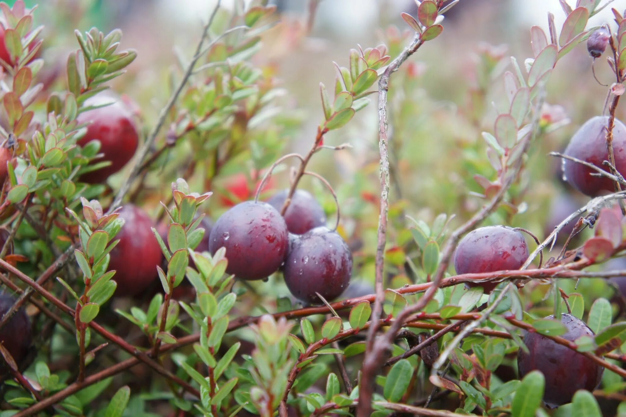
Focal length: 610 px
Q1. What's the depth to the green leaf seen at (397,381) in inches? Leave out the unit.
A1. 4.7

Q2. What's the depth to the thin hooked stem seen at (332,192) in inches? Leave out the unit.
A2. 6.0

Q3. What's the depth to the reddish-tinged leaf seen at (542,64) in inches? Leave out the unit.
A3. 5.1

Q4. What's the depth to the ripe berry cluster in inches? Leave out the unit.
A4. 5.4

